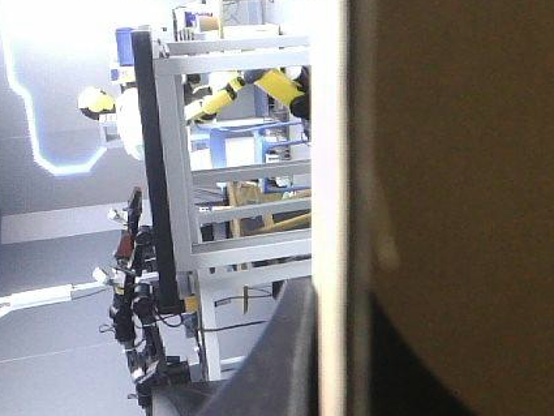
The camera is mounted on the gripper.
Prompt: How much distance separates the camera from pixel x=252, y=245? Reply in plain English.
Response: 1.88 meters or so.

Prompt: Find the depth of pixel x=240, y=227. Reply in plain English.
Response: Maybe 3.45 meters.

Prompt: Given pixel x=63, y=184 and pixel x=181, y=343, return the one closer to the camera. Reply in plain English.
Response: It's pixel x=181, y=343.

